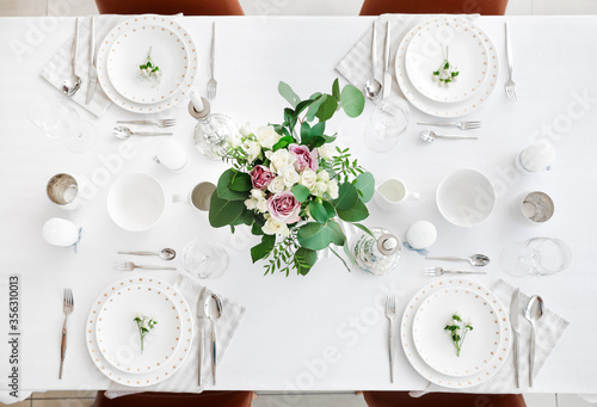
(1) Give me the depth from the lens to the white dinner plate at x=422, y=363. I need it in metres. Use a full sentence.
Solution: In camera coordinates, the white dinner plate at x=422, y=363 has a depth of 1.46 m.
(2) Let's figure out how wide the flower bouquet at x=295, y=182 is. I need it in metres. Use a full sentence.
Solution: The flower bouquet at x=295, y=182 has a width of 0.38 m.
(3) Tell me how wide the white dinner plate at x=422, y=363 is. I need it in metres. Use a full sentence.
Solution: The width of the white dinner plate at x=422, y=363 is 0.27 m.
